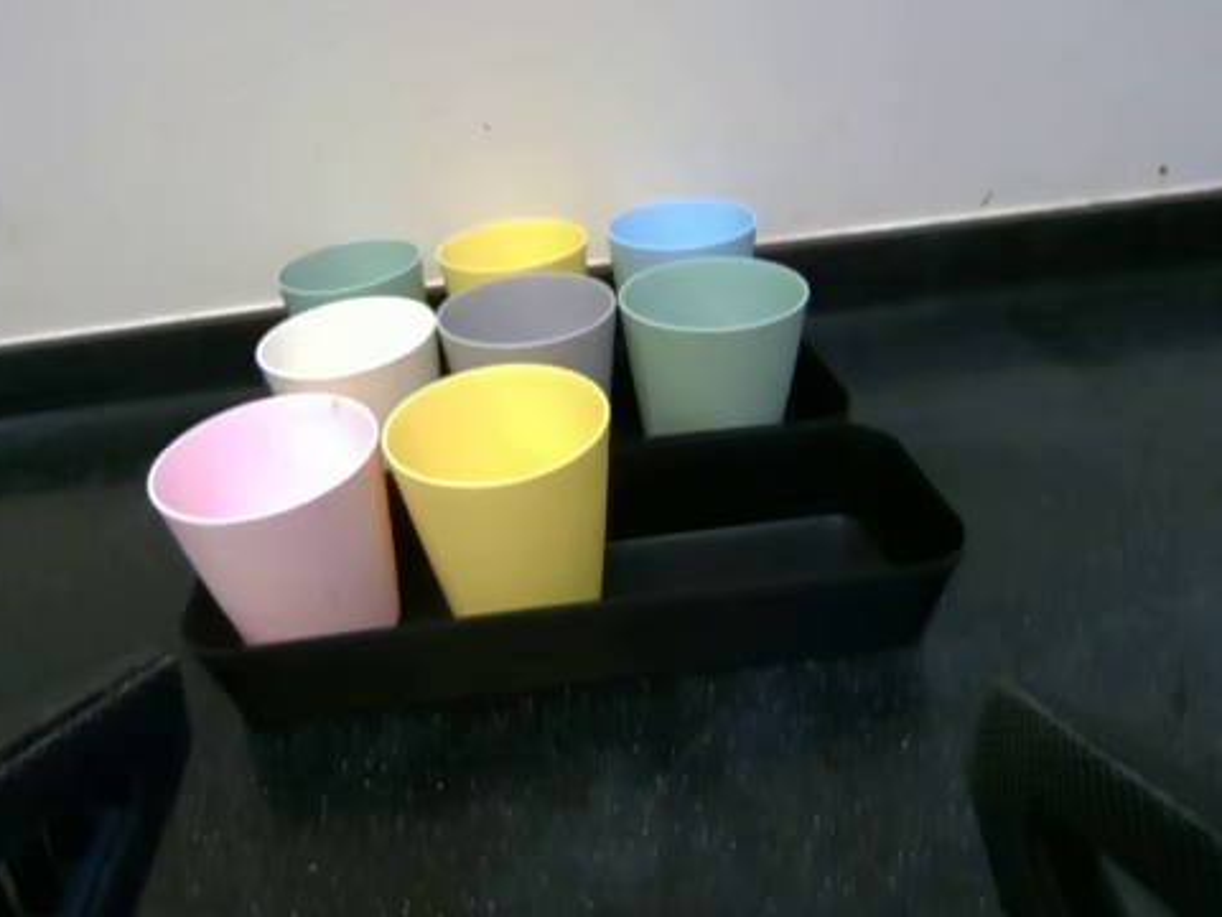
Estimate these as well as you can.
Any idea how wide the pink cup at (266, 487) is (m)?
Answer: approximately 0.064 metres
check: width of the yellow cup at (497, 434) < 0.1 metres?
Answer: yes
